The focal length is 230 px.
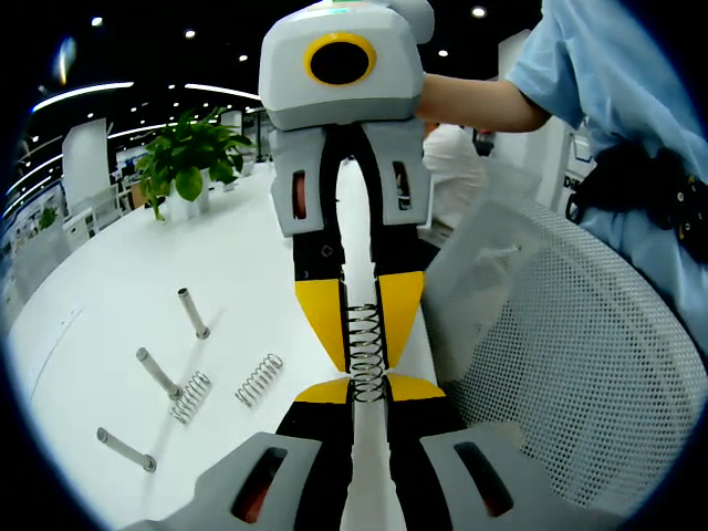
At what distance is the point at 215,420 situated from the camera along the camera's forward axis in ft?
0.428

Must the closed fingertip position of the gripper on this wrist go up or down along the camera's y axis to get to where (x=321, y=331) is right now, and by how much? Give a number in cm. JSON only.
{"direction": "up", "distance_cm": 3.0}

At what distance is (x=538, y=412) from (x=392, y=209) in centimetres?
19.6

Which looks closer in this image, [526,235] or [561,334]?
[561,334]

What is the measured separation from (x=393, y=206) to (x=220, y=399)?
198 millimetres

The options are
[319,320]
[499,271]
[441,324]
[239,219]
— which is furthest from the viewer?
[239,219]

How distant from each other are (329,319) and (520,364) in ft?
0.566

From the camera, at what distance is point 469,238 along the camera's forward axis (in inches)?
9.99

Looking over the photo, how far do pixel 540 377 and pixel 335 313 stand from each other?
179 millimetres

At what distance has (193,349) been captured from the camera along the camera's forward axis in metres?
0.187

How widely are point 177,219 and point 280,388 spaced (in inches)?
24.26

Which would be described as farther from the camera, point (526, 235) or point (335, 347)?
point (526, 235)

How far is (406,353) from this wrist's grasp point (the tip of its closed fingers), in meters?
0.104

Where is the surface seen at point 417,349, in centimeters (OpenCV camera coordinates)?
(5.2, 7.7, 21.6)

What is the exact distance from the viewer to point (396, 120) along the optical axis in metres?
0.107

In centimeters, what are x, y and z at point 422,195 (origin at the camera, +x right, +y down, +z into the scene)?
(2.8, -3.6, 10.9)

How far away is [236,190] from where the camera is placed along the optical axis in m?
0.772

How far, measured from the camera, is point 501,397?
15.8 cm

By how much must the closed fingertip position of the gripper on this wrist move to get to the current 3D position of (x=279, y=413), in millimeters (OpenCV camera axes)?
(-70, 53, 35)

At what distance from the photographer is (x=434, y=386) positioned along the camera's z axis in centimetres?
8.8

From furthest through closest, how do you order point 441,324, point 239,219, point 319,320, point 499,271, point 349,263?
point 239,219, point 349,263, point 441,324, point 499,271, point 319,320

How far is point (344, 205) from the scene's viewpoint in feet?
1.980

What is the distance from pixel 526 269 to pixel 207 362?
1.042 ft

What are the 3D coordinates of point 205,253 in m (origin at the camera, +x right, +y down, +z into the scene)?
(-0.286, -0.028, 0.354)

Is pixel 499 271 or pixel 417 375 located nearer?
pixel 417 375

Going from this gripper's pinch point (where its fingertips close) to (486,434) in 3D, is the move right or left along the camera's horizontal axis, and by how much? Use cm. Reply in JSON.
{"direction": "right", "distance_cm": 3.3}

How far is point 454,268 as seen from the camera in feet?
0.861
